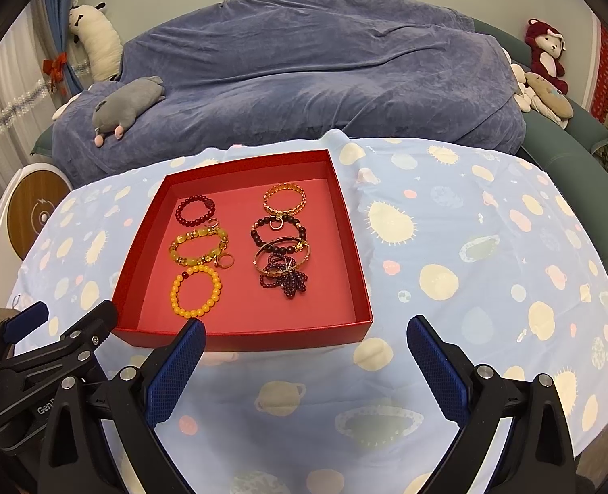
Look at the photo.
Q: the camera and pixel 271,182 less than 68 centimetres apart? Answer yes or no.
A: Yes.
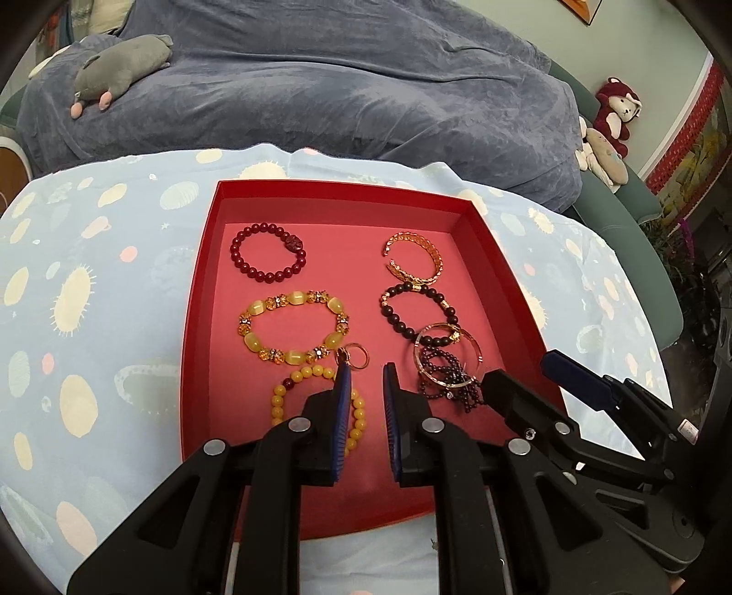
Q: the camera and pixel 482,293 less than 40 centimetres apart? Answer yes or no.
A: Yes.
